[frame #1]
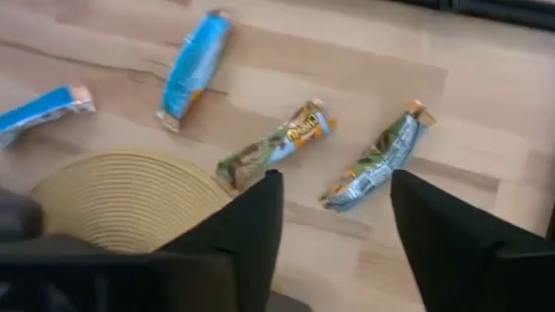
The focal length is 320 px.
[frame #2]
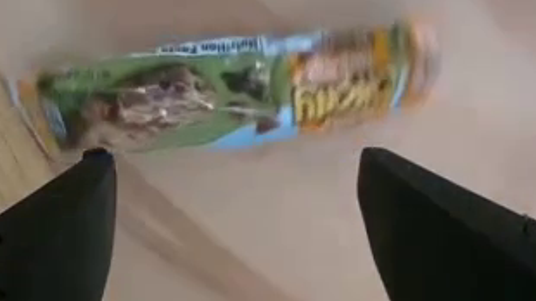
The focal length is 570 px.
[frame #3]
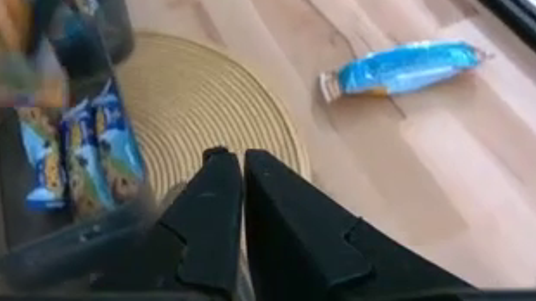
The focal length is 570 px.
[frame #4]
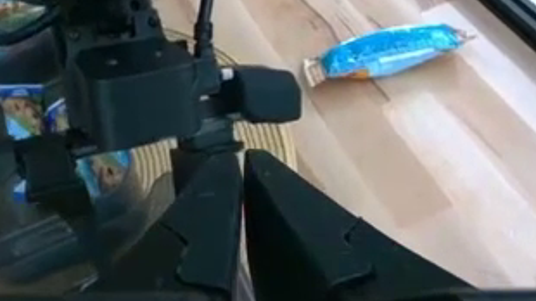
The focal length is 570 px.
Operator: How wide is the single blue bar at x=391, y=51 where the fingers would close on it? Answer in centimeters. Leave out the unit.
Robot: 3.7
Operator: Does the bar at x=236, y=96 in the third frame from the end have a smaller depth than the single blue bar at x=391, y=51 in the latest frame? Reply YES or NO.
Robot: YES
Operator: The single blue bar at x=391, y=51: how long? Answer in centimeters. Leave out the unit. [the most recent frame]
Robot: 14.0
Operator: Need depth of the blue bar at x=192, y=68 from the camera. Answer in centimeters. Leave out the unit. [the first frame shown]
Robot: 31.8
